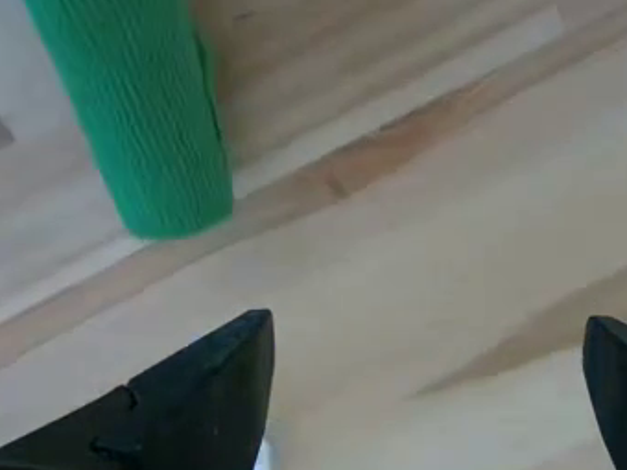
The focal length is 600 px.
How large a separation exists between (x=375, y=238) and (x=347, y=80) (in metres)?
0.053

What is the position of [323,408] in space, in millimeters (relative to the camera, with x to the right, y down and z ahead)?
(4, 67, 230)

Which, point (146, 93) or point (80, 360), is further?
point (80, 360)

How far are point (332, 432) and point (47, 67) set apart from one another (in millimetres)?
161

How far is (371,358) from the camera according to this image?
0.221 metres

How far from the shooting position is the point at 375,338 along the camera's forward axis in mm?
217

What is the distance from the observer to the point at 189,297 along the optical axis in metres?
0.201

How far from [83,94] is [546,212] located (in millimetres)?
147

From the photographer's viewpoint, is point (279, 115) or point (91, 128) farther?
point (279, 115)

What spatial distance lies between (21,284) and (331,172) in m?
0.101

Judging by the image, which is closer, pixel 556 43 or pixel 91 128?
pixel 91 128

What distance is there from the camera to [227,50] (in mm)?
167

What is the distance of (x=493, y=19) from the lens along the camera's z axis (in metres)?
0.169

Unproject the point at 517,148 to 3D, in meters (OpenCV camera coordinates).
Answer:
(0.066, -0.028, 0.188)

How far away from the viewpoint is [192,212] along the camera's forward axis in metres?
0.161

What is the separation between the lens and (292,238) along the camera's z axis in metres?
0.195

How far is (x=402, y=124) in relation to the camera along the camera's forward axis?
18.1cm

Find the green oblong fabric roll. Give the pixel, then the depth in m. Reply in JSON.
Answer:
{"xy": [122, 70], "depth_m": 0.143}
